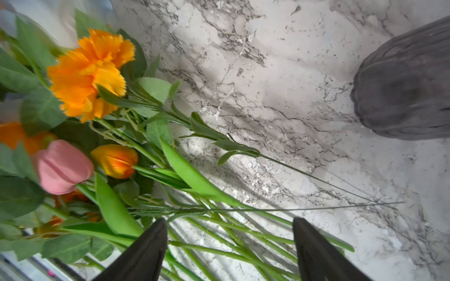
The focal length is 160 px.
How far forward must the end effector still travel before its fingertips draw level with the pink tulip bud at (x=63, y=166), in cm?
Estimated 4.2 centimetres.
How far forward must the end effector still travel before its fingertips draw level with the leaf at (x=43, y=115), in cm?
Estimated 7.4 centimetres.
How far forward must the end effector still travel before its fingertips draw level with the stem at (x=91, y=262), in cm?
Estimated 5.7 centimetres.
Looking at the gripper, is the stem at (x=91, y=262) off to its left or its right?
Pretty sure it's left.
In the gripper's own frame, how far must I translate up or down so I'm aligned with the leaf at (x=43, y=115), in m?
Move 0.042 metres up.
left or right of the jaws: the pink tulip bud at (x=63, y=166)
Left, that's it.
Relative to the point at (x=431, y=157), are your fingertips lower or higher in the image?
In the image, the fingertips appear lower than the point at (x=431, y=157).
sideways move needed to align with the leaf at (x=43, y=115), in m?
Looks like 0.169 metres to the left.
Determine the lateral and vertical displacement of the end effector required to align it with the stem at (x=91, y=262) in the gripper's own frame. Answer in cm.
Move 18.5 centimetres to the left and 14.7 centimetres down.
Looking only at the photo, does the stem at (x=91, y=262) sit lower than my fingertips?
Yes.
